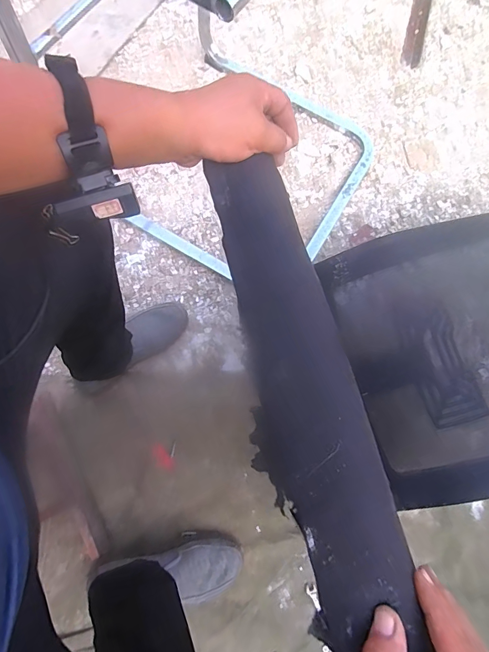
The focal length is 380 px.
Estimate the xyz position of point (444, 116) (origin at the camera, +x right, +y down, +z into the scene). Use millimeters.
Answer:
(535, -562, 1001)

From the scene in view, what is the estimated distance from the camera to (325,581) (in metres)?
0.261

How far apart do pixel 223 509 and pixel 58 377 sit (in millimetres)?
424

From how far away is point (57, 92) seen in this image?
0.852ft

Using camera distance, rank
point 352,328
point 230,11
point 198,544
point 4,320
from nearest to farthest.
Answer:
point 230,11 → point 4,320 → point 198,544 → point 352,328

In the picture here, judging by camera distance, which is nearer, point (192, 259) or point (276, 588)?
point (276, 588)

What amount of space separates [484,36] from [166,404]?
52.95 inches

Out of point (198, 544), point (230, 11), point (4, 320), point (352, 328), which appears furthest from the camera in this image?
point (352, 328)

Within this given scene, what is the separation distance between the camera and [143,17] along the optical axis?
1.037 meters

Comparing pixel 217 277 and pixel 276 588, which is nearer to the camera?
pixel 276 588

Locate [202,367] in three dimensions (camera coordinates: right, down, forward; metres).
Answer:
(-0.089, 0.086, 0.792)

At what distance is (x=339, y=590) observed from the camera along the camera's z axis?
25.6cm

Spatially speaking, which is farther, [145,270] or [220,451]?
[145,270]

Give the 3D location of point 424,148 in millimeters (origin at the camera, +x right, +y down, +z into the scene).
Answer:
(468, -464, 976)

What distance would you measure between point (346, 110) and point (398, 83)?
171 millimetres

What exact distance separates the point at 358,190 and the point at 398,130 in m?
0.222

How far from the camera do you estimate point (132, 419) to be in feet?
2.446

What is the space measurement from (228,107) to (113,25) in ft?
3.346

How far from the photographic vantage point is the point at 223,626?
0.662m

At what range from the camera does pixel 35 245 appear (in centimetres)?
37.9

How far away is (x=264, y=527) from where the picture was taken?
0.713m

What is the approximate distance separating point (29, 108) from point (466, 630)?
45.0 cm

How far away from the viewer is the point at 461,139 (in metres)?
0.988
